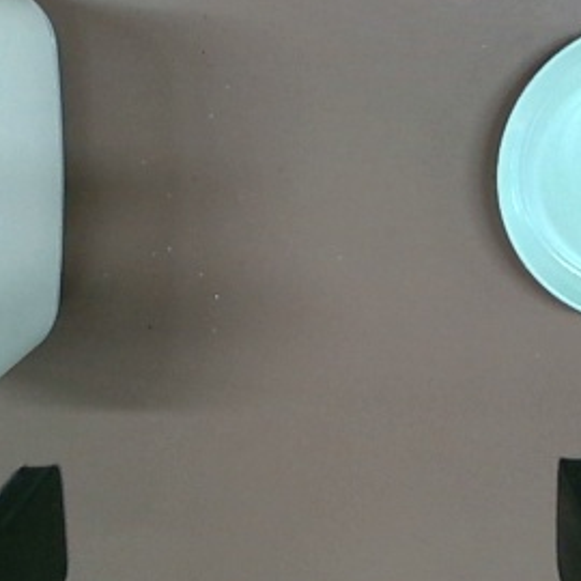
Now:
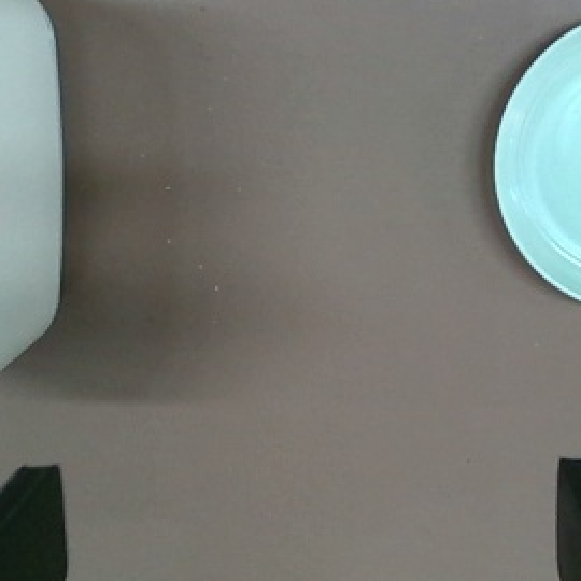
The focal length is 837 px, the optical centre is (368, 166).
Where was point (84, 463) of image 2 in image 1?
[84, 466]
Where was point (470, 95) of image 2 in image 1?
[473, 105]
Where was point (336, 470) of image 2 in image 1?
[336, 480]
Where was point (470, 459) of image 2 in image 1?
[470, 470]
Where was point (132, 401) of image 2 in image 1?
[131, 409]
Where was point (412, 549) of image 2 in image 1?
[411, 560]
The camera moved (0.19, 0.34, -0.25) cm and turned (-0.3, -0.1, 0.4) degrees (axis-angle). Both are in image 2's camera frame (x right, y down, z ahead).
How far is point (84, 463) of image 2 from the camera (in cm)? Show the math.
Same point in image 1: (84, 466)
Lens distortion: small
Corrected for the turn = (84, 466) rotated by (0.3, 0.1, -0.4) degrees = (88, 463)
Shift in x = 88 - 84 = 4 px, too small to triangulate
Estimated depth ~ 58.9 cm
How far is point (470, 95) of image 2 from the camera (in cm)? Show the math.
Same point in image 1: (473, 105)
Lens distortion: small
Corrected for the turn = (473, 105) rotated by (0.3, 0.1, -0.4) degrees = (474, 100)
Shift in y = 100 - 95 = 5 px, too small to triangulate
Estimated depth ~ 55.1 cm
